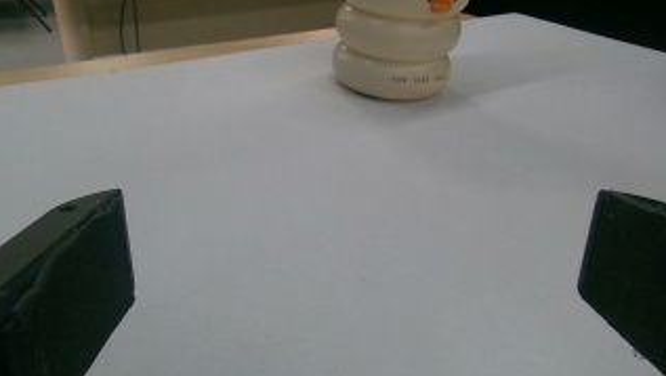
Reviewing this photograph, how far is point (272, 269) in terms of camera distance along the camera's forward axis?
20.8 cm

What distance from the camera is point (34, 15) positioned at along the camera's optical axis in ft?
8.841

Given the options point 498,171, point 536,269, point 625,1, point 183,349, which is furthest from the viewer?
point 625,1

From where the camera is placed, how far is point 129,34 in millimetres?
1444

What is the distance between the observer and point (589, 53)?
553 mm

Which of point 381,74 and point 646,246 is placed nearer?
point 646,246

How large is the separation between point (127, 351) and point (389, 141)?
22.0 centimetres

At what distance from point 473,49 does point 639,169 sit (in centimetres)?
26.2

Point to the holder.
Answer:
[402,28]

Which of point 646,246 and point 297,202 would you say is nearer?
point 646,246

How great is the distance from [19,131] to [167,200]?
0.443 feet

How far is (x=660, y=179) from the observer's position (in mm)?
314

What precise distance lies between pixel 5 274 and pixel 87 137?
267 mm

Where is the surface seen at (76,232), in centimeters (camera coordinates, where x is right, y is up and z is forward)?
(-4.2, -0.7, 7.2)

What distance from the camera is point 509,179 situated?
296mm

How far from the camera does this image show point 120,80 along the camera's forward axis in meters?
0.375

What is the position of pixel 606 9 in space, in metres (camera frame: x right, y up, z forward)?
(0.448, 0.294, 0.779)

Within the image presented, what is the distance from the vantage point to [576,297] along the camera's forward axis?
0.212 m
